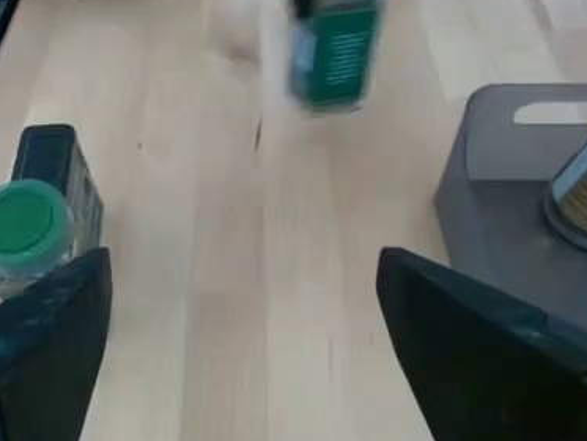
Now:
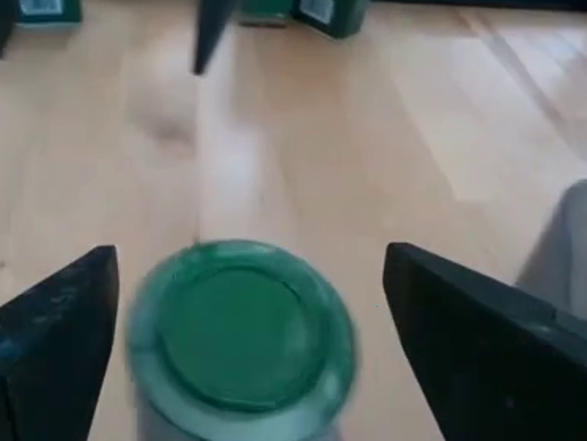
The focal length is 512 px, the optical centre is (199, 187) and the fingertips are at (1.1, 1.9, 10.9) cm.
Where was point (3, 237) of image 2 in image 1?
[138, 127]
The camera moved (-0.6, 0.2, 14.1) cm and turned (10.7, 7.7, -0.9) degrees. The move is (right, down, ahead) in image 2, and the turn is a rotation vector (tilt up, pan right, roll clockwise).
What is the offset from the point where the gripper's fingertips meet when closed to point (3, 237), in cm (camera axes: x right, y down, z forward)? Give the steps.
In image 1: (138, 127)
Lens distortion: small
With the camera's turn undone = (138, 127) rotated by (-10.7, -7.7, 0.9) degrees = (67, 221)
Shift in x = 67 - 3 = 64 px
Pixels from centre = 67 - 199 = -132 px
Depth = (focal length × move right - pixels from centre × move ahead) / shift = (512 × (-0.6) - (-132) × 14.1) / 64 = (-307.2 - (-1861.2)) / 64 = 1554 / 64 = 24.3 cm
Right of the camera = (x - centre x) × depth / focal length = (3 - 199) × 24.3 / 512 = -9.3 cm
Down from the camera = (y - centre y) × depth / focal length = (237 - 187) × 24.3 / 512 = 2.4 cm
From the fingertips = (right, down, depth) - fingertips = (-9.3, 2.4, 24.3) - (1.1, 1.9, 10.9) = (-10.4, 0.5, 13.4) cm
Between the fingers? no
